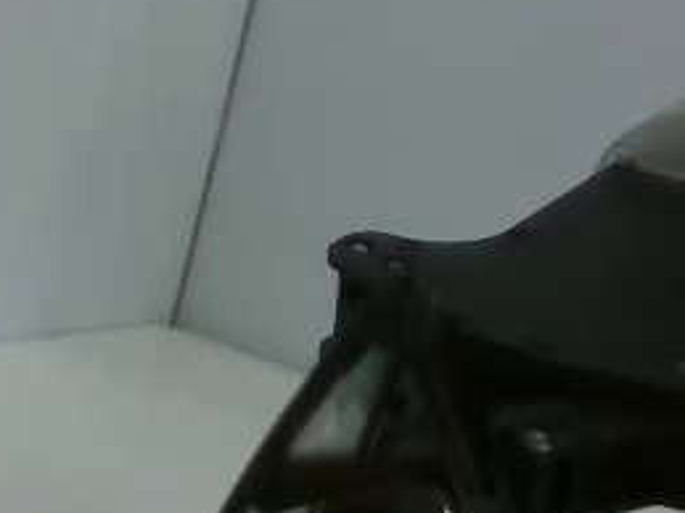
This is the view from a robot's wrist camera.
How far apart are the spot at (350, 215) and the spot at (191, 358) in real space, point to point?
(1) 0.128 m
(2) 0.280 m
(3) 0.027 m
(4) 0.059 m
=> (1)
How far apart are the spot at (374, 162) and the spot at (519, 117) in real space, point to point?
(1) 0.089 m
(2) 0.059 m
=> (1)
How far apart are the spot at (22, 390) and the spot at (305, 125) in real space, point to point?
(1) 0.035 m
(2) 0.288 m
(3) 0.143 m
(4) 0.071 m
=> (2)
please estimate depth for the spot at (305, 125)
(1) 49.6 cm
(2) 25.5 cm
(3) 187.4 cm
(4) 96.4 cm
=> (4)
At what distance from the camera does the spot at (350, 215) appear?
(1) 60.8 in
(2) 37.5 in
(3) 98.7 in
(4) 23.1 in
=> (2)
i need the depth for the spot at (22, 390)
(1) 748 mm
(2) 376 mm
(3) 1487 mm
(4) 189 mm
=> (1)
